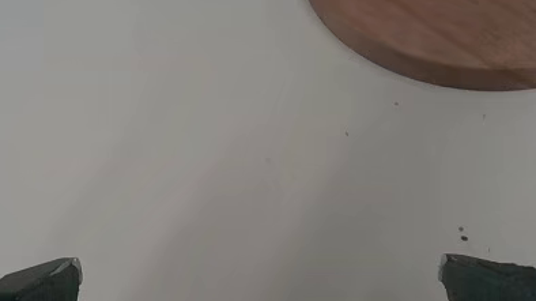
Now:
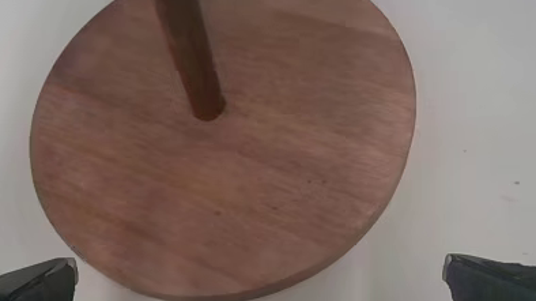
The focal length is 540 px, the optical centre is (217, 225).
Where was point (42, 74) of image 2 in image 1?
out of view
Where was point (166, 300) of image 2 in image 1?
[392, 68]
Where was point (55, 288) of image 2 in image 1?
on the gripper
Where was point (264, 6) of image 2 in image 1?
out of view
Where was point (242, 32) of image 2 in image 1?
out of view
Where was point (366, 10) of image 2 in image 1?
out of view
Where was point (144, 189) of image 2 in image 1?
out of view
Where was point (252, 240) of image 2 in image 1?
[503, 30]
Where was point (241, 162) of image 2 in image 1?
out of view
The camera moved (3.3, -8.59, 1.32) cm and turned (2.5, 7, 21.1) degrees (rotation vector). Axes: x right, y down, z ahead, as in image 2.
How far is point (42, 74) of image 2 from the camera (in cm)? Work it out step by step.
Match in image 1: out of view, so can't triangulate
Depth ≈ 23.3 cm
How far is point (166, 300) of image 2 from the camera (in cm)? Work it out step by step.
Match in image 1: (392, 68)
Lens distortion: small
With the camera's turn undone = (392, 68) rotated by (-2.5, -7, -21.1) degrees = (261, 58)
Disparity in y = 58 - 300 = -242 px
Pixels from centre = 58 - 225 = -167 px
Depth = (focal length · move down - pixels from centre · move ahead) / disparity = (540 · (-8.59) - (-167) · 1.32) / (-242) = (-4638.6 - (-220.44)) / (-242) = -4418.16 / (-242) = 18.3 cm
